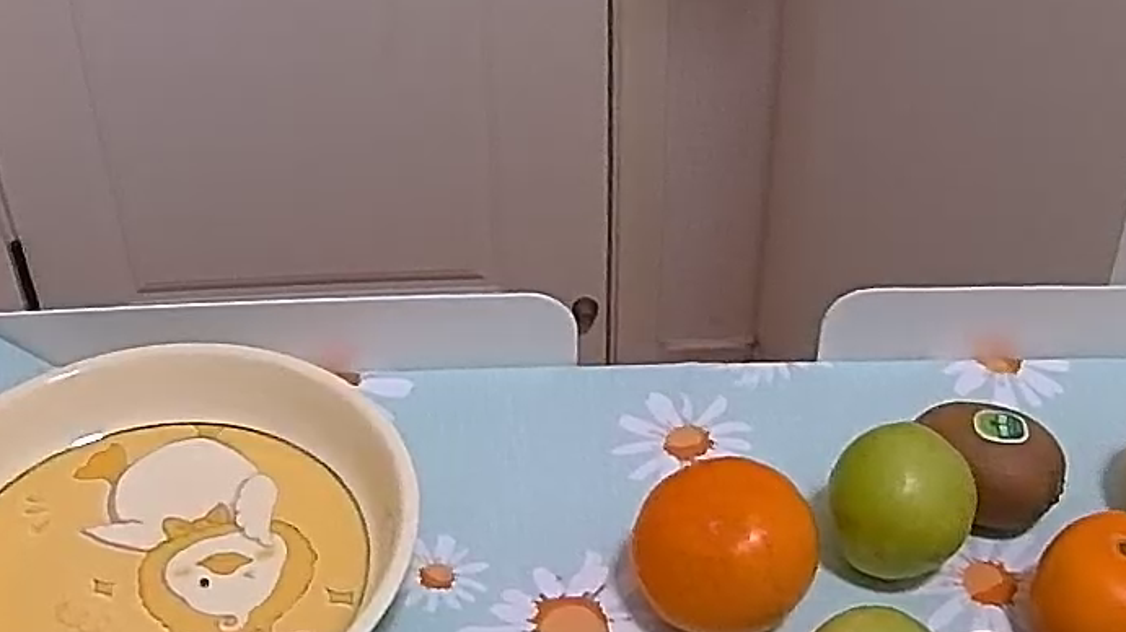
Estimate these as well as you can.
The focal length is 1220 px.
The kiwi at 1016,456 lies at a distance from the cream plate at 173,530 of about 12 inches.
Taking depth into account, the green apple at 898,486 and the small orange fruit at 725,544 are 3 inches apart.
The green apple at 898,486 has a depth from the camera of 15 inches.
